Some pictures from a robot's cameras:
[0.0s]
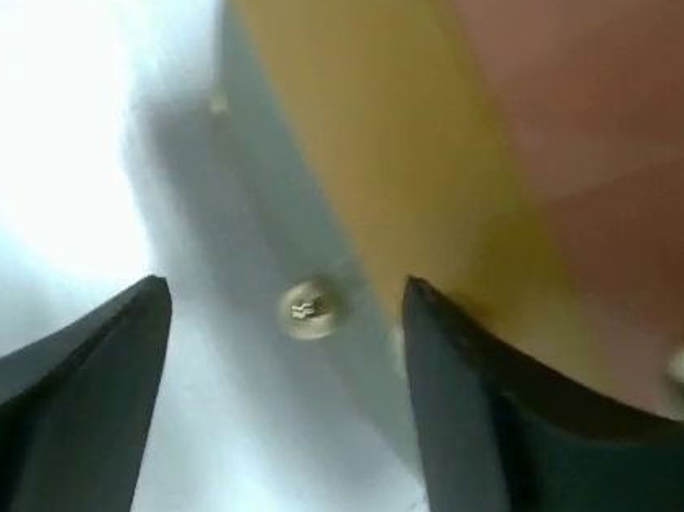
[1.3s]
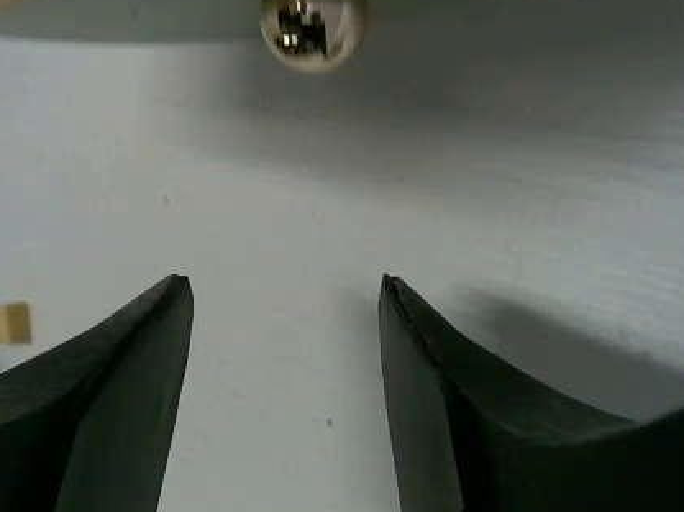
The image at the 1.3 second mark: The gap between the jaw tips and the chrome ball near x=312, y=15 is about 6.2 cm.
